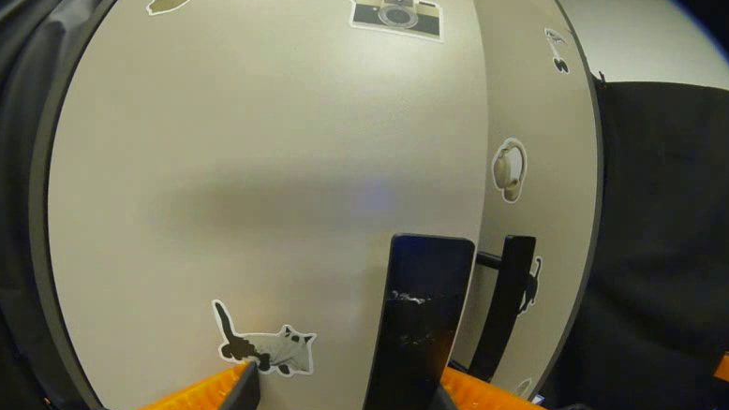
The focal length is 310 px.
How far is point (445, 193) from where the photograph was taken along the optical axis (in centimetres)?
12.9

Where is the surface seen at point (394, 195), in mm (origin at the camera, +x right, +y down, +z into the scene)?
(12, -5, 124)

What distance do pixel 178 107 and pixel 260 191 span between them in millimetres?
57

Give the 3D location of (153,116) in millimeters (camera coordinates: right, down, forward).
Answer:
(-89, -47, 101)

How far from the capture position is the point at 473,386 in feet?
0.326

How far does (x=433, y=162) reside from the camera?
12.7 cm

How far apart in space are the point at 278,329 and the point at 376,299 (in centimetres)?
4.7

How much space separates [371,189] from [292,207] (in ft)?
0.108

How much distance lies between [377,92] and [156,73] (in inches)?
3.96

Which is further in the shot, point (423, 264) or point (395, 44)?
point (395, 44)

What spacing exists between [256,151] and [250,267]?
0.179 ft

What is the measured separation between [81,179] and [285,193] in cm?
10.5

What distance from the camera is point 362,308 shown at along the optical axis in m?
0.125

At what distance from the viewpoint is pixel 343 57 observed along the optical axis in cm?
11.7

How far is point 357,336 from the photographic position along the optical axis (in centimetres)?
12.5

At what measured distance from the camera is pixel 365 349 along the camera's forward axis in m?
0.126

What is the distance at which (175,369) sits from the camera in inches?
4.28

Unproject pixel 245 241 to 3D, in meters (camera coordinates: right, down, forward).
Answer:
(-0.048, 0.016, 0.114)

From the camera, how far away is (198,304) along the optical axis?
4.37 inches
